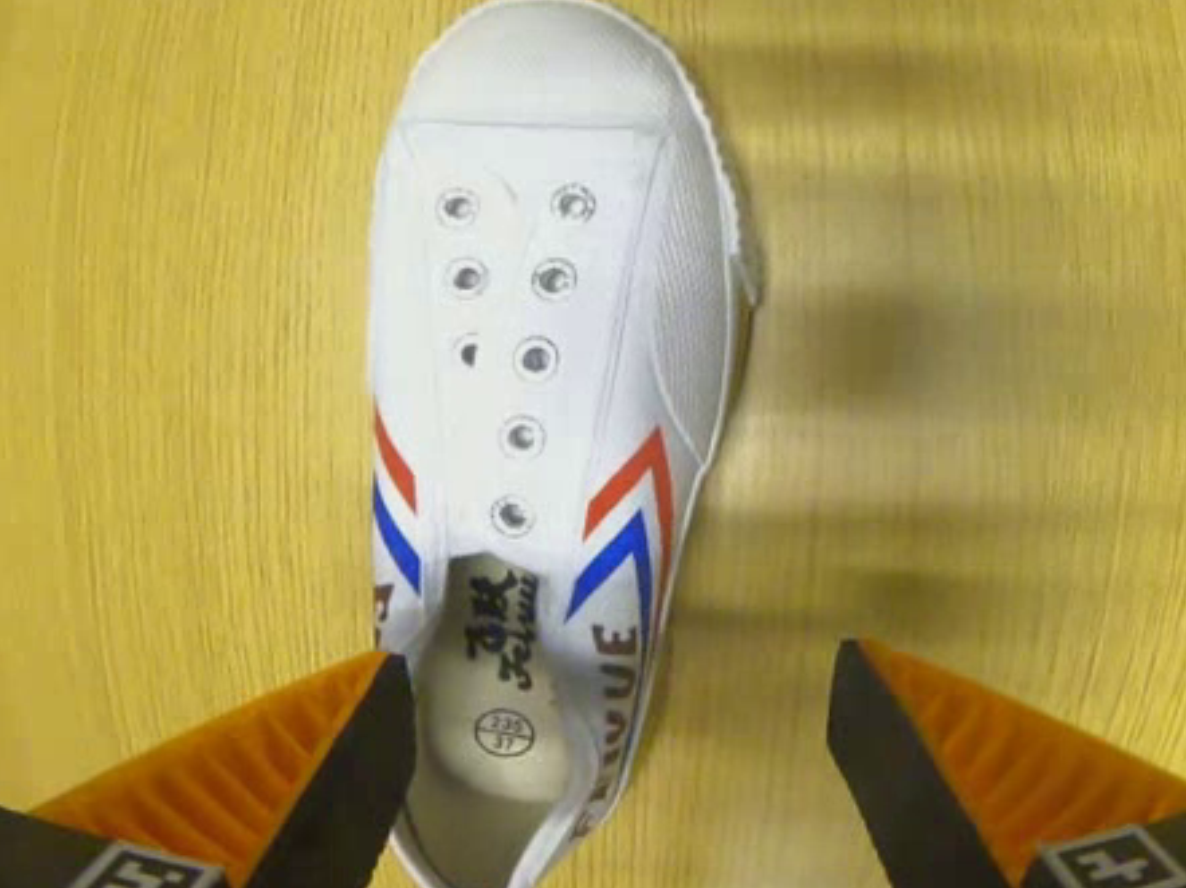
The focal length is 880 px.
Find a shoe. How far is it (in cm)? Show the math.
Location: (559, 304)
Edges: (374, 456), (712, 456)
Size in pixels = 712 − 374 = 338 px
Real size ≈ 7.4 cm
Distance = focal length × real size / size in pixels = 880 × 7.4 / 338 = 19.3 cm
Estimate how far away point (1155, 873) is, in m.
0.061
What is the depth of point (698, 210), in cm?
18.7
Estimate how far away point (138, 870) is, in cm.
6.5
